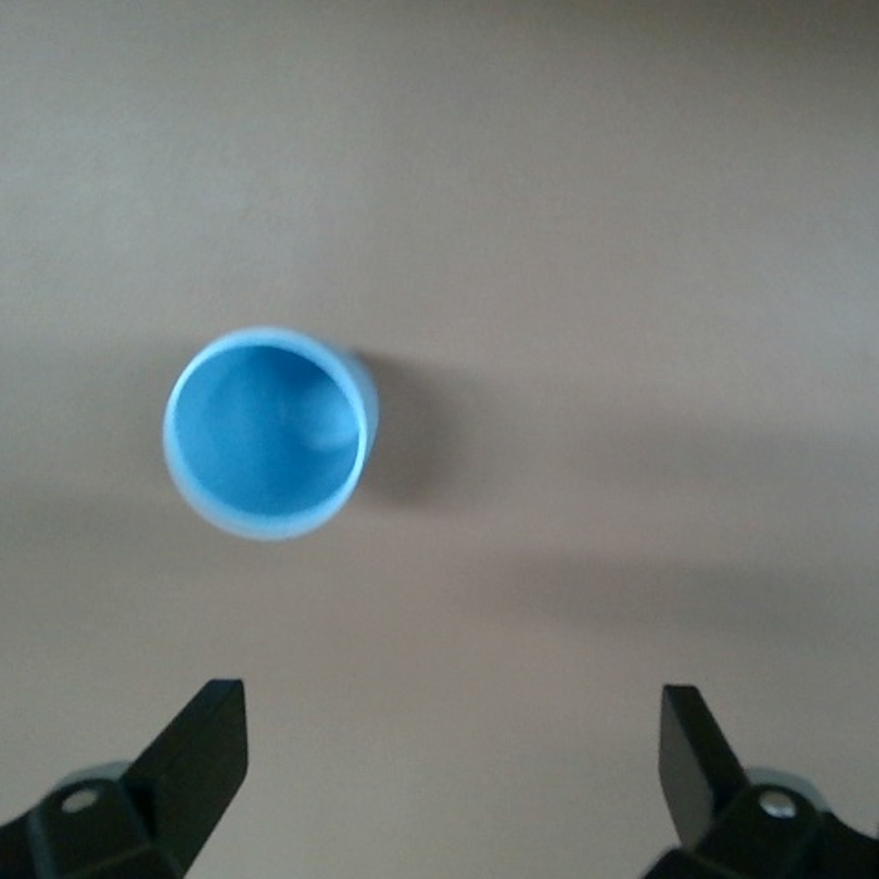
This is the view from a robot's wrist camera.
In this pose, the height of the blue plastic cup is 0.104 m.
